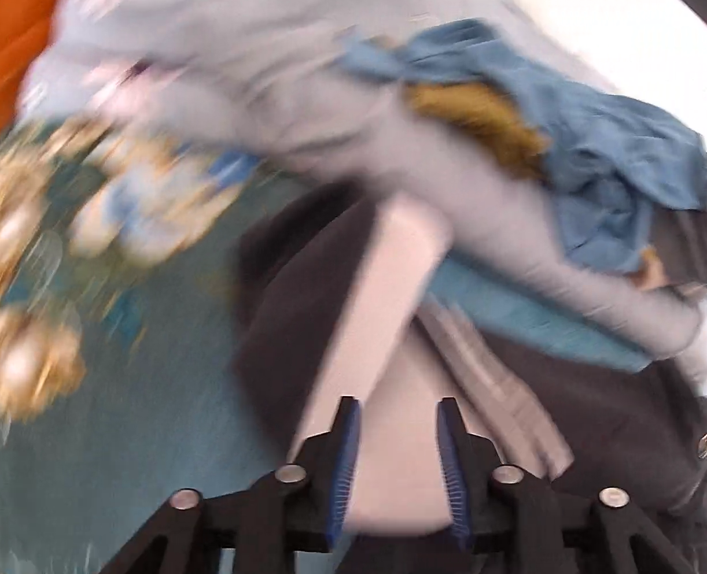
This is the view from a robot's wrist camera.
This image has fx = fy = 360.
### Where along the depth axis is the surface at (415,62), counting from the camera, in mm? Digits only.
272

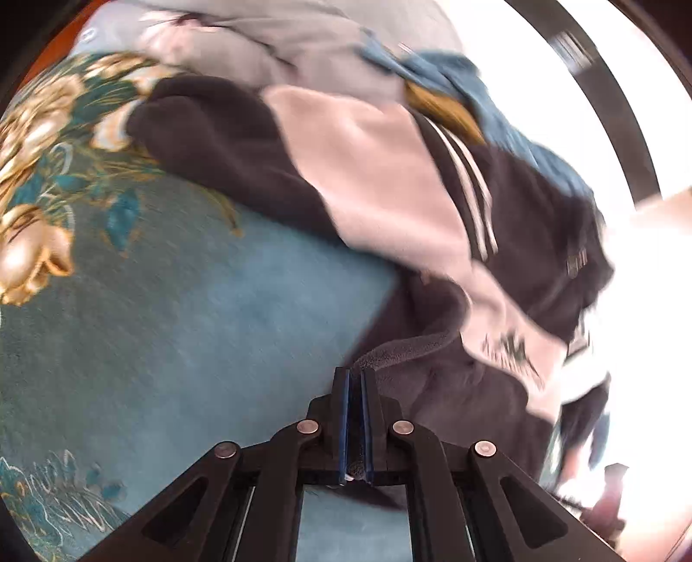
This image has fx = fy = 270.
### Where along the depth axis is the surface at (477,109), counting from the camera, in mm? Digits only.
257

